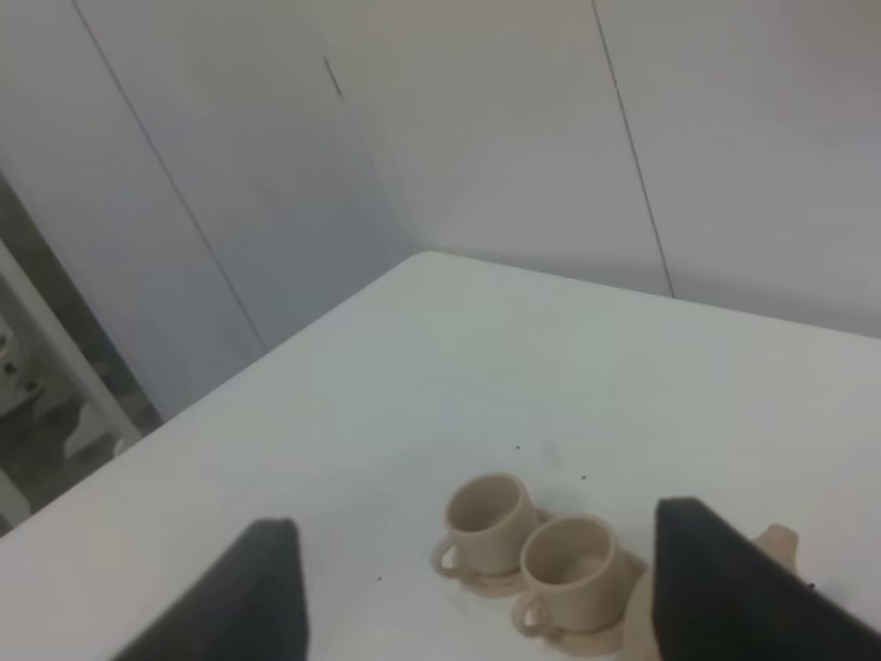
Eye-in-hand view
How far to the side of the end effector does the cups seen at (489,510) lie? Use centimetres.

3.8 centimetres right.

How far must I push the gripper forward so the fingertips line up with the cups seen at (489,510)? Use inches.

Close to 13.9 inches.

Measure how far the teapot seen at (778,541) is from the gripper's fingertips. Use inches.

roughly 1.7 inches

